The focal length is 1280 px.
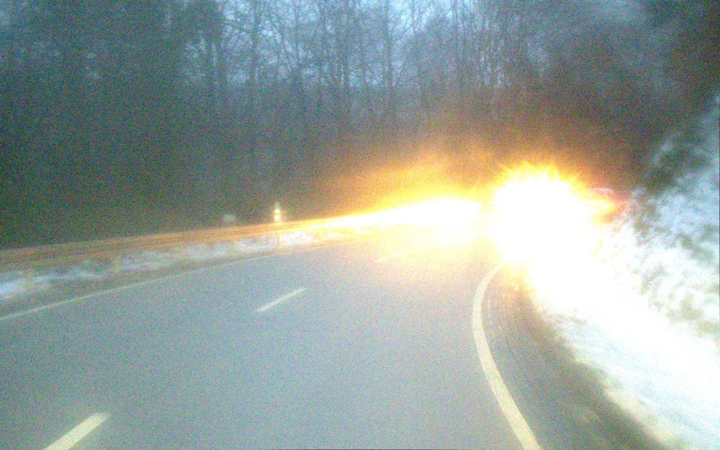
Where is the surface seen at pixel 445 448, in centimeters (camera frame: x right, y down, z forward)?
(54, 139, 791)

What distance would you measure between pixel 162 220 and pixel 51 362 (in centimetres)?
2376

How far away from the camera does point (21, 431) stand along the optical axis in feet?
26.8

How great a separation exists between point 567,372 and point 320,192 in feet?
129

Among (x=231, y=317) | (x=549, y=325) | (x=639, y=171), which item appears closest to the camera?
(x=549, y=325)

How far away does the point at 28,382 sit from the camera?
403 inches

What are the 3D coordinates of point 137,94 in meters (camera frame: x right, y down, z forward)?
(-6.83, -3.86, 39.77)

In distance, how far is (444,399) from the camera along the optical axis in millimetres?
9985

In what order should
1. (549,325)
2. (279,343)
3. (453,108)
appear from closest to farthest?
1. (279,343)
2. (549,325)
3. (453,108)

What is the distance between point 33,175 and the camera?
3067cm

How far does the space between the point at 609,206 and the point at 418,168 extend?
10.7m

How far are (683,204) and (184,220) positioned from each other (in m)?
17.3

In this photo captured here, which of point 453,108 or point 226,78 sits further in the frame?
point 453,108

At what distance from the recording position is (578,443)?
332 inches

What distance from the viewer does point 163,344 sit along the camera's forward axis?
1317 cm

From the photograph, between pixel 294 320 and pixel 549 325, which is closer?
pixel 549 325

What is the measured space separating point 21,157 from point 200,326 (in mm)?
14704

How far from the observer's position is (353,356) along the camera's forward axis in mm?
12626

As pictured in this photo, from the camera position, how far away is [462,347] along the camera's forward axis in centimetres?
1285

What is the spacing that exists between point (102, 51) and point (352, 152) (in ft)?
64.7

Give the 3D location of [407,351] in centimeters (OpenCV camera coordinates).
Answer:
(50, 131, 1293)

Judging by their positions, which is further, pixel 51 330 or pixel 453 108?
pixel 453 108

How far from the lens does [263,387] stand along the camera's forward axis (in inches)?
410
